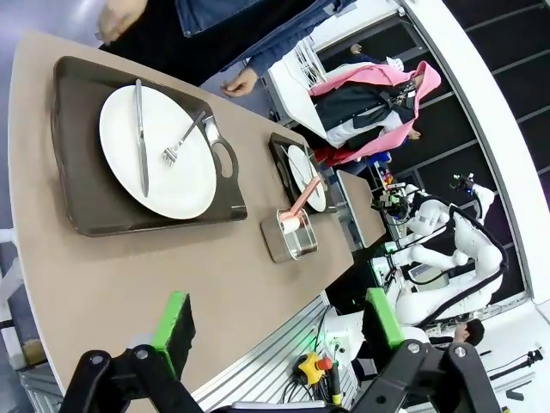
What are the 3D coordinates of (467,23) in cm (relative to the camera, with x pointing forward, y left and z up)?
(291.9, -245.8, 239.4)

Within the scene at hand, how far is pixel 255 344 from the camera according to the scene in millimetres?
543

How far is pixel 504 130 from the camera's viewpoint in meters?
2.946

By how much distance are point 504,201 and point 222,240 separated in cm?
387.9

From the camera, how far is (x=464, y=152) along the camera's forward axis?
3389mm

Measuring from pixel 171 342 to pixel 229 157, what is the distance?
646mm

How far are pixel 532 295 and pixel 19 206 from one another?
4661 millimetres

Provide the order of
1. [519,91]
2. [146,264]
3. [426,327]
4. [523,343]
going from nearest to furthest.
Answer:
[146,264] → [426,327] → [523,343] → [519,91]

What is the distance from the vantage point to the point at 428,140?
3.606 m

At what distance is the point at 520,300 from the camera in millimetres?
3160

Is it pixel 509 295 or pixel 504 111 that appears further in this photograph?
pixel 509 295

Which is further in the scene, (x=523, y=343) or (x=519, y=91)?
(x=519, y=91)

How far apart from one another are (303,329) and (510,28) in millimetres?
4305

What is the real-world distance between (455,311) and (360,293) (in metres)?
1.268

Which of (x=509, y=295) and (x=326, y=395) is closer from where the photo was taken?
(x=326, y=395)

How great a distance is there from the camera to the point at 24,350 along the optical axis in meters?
0.671

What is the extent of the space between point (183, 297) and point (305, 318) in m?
0.984

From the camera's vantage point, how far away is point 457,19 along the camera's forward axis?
296.3 centimetres

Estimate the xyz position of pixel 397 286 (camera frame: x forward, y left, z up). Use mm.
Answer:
(2397, -1017, -623)

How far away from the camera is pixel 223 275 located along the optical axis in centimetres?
54.7

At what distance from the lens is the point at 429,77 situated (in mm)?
1539

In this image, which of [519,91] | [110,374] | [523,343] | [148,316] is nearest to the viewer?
[110,374]

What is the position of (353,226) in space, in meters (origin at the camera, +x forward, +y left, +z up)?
(2.155, -0.559, -0.108)
